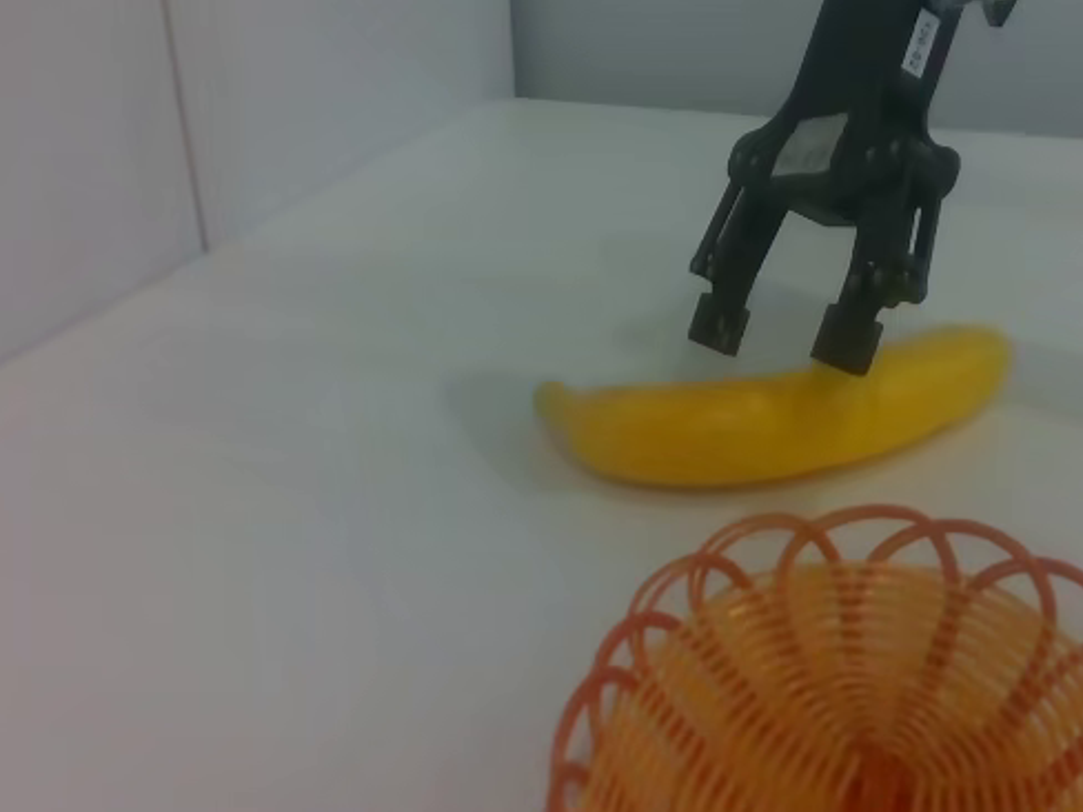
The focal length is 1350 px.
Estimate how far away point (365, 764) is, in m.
0.352
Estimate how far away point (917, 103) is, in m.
0.452
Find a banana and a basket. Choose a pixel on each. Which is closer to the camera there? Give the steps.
Banana: pixel (777, 427), depth: about 46.1 cm
Basket: pixel (866, 702), depth: about 33.9 cm
Depths: 33.9 < 46.1
Answer: basket
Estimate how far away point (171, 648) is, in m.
0.399
